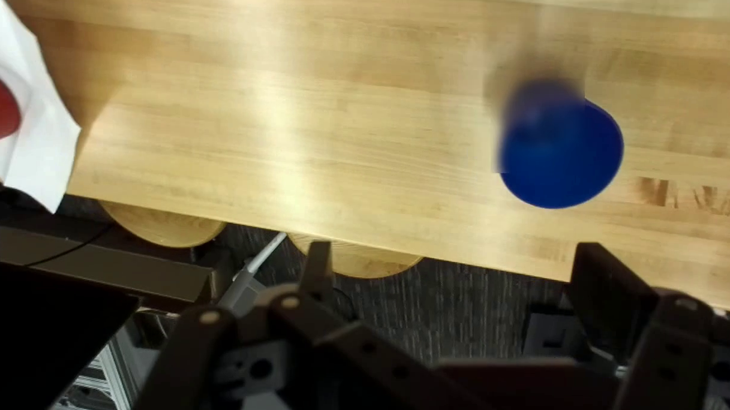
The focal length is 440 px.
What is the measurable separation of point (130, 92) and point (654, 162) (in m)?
0.51

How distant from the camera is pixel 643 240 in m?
0.42

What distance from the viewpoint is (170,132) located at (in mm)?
470

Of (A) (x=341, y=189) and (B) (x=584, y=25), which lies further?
(A) (x=341, y=189)

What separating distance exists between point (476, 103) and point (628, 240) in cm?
20.5

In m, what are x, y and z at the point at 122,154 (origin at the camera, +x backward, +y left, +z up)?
(-0.497, 0.271, 0.056)

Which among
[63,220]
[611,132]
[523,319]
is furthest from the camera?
[63,220]

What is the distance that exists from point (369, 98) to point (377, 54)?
0.04 meters

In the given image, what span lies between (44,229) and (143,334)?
0.64 m

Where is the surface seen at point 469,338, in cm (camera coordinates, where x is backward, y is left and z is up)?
(-160.5, -38.4, -49.3)

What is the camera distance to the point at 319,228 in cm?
49.3

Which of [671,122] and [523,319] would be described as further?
[523,319]

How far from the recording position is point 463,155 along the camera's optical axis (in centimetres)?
41.9

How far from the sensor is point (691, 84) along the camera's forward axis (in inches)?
13.79

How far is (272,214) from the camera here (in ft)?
1.63

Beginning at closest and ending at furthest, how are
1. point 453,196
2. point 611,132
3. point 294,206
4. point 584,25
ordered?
point 611,132 < point 584,25 < point 453,196 < point 294,206

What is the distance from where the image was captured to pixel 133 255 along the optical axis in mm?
1660

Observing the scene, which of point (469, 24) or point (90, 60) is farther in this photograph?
point (90, 60)

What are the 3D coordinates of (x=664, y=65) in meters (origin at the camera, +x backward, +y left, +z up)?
(-0.348, -0.239, 0.111)

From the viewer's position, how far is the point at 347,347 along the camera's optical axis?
88mm

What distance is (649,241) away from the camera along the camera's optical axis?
1.388 feet

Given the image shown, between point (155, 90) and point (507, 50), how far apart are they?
341 millimetres

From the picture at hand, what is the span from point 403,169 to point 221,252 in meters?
1.42
